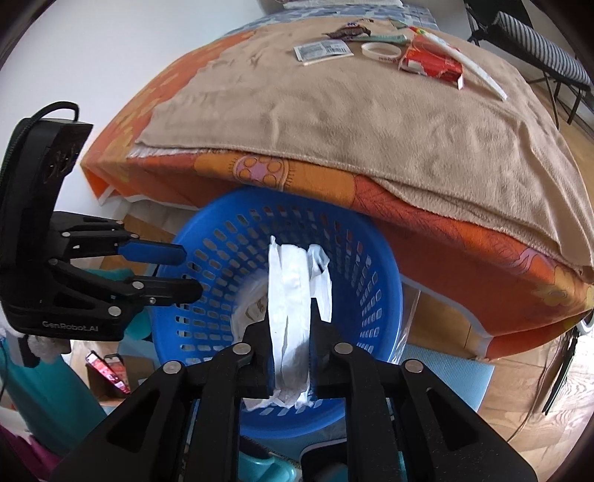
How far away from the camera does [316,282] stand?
0.126 m

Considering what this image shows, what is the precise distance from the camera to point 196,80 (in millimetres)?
315

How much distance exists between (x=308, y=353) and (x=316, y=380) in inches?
1.04

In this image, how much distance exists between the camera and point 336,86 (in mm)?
191

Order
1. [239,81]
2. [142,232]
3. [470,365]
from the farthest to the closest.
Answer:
[142,232] > [470,365] > [239,81]

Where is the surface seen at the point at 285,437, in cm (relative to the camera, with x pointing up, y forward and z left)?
(-15.0, 13.2, 0.5)

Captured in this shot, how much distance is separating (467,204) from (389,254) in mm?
76

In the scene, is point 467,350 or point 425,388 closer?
point 425,388

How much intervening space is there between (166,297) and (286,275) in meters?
0.079

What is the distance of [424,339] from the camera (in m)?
0.350

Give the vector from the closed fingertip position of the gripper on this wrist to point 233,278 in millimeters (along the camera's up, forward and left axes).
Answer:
(-13, 215, 92)

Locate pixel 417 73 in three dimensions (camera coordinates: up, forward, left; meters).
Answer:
(0.206, 0.181, -0.149)

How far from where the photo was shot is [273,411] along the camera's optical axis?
18.1cm

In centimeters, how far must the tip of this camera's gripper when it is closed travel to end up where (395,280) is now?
8.9

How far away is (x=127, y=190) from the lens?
49.3 centimetres

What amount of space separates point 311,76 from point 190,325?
336 millimetres

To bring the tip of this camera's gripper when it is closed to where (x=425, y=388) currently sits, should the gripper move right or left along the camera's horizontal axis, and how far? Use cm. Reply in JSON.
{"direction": "right", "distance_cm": 4.1}

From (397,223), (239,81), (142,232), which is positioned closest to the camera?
(397,223)

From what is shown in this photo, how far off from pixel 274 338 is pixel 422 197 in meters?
0.131

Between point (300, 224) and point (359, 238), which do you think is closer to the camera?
point (359, 238)

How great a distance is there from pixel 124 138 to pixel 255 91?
337mm

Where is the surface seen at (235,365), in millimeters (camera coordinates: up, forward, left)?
(-40, 68, 19)

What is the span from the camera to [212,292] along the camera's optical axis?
1.018 ft

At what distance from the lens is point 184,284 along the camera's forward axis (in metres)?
0.138

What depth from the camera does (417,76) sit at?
17.9 centimetres

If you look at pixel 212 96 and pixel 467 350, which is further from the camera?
pixel 467 350

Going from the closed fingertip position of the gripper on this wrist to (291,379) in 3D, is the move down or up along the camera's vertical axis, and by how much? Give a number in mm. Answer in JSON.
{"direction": "down", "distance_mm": 26}
